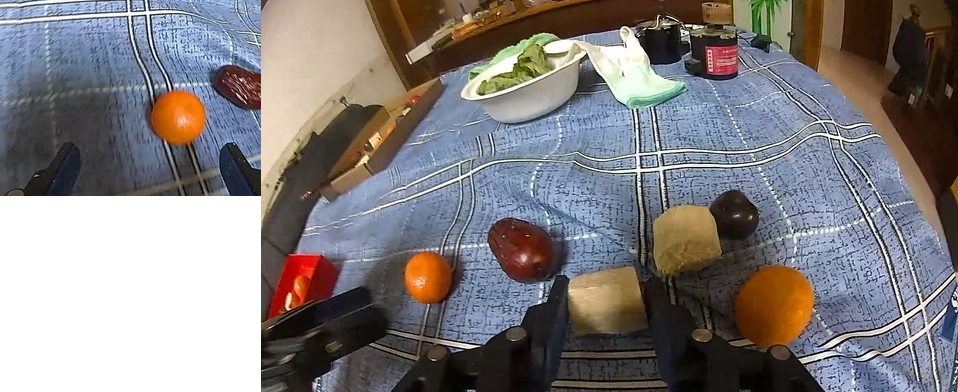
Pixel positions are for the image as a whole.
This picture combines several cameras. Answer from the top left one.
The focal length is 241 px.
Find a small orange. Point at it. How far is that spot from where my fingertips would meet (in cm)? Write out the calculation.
Where the fingertips would meet: at (149, 144), depth ≈ 13.1 cm
Small orange: at (178, 117), depth ≈ 13.8 cm
Ahead = object depth - fingertip depth = 13.8 - 13.1 = 0.7 cm
Right of the fingertips ≈ 1.7 cm
Down from the fingertips ≈ -1.4 cm
Straight-line distance = √(ahead² + right² + down²) = √(0.7² + 1.7² + (-1.4)²) = 2.3 cm
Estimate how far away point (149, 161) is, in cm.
14.3
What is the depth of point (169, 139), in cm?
14.5
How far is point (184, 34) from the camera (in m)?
0.21
